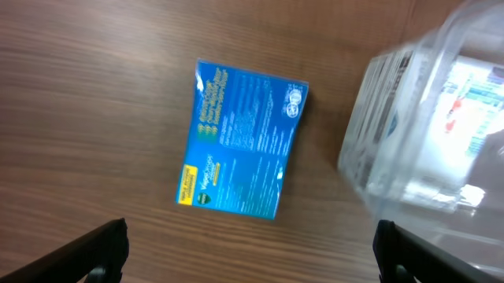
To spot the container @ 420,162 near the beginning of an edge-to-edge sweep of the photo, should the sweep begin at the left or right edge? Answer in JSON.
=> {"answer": "right"}
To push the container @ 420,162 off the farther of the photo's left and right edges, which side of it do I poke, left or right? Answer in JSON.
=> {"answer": "right"}
